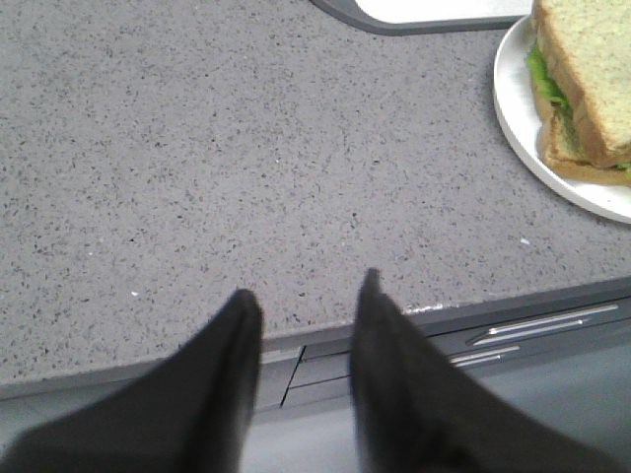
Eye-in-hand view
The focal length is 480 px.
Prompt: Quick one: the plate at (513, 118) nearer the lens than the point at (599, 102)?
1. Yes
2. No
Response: 2. No

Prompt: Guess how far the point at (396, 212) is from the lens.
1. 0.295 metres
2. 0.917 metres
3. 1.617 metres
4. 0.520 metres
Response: 1. 0.295 metres

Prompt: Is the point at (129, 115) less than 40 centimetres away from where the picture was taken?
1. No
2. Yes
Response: 2. Yes

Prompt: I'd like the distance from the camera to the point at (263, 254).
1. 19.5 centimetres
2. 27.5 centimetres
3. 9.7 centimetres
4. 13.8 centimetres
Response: 2. 27.5 centimetres

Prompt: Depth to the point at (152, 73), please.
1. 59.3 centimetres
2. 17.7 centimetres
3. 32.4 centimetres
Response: 3. 32.4 centimetres

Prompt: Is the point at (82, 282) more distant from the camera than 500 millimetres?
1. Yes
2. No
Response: 2. No

